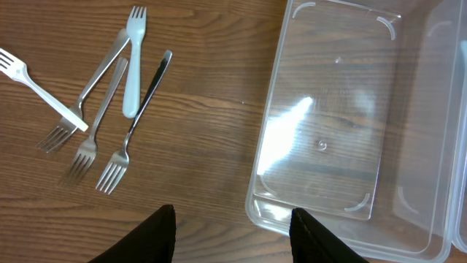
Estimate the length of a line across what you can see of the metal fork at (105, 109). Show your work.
Actual span ≈ 17.3 cm
Edges: (71, 184), (127, 64)
Apparent span = sqrt((127 - 71)^2 + (184 - 64)^2) = 132 px
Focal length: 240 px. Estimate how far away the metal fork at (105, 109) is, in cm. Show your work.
Depth = focal length * actual span / apparent span = 240 * 17.3 / 132 = 31.5 cm
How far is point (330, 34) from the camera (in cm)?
33.0
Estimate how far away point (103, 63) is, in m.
0.32
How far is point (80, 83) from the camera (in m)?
0.32
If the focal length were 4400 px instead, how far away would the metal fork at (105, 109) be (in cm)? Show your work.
Depth = focal length * actual span / apparent span = 4400 * 17.3 / 132 = 576.7 cm
